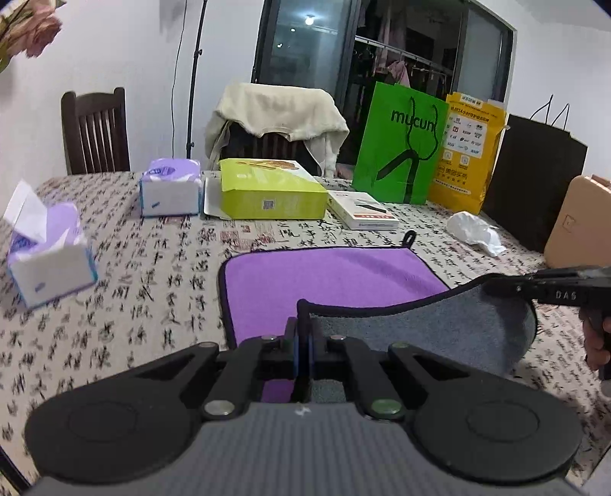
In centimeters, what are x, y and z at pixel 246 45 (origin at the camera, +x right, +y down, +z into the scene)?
(-37.1, -135.1, 145.8)

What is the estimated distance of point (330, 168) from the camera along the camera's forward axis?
1424mm

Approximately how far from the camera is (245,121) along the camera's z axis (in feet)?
3.87

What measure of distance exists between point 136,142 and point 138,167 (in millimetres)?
131

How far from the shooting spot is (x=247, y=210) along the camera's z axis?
431mm

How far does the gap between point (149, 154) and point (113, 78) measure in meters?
0.56

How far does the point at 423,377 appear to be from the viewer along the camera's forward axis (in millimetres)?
68

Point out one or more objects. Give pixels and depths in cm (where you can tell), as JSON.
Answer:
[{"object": "yellow bag", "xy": [470, 153], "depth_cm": 58.9}, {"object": "green bag", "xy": [405, 145], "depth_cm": 56.6}, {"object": "purple towel", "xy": [328, 279], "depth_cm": 32.8}, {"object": "lime box", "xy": [267, 191], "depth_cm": 42.4}, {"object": "white box", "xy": [363, 216], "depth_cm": 47.0}, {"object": "tan case", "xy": [581, 221]}]

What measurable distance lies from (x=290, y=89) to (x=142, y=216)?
44.49 inches

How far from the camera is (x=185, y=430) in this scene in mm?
47

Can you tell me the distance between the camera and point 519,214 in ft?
1.95

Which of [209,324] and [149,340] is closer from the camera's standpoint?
[149,340]

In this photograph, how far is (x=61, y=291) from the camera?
0.22 meters

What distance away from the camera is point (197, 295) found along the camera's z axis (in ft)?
0.91

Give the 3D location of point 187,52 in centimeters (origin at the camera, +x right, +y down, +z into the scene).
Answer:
(-66.8, -116.0, 123.1)

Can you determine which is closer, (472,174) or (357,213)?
(357,213)

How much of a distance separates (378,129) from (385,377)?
597 mm

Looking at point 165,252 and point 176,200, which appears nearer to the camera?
point 165,252
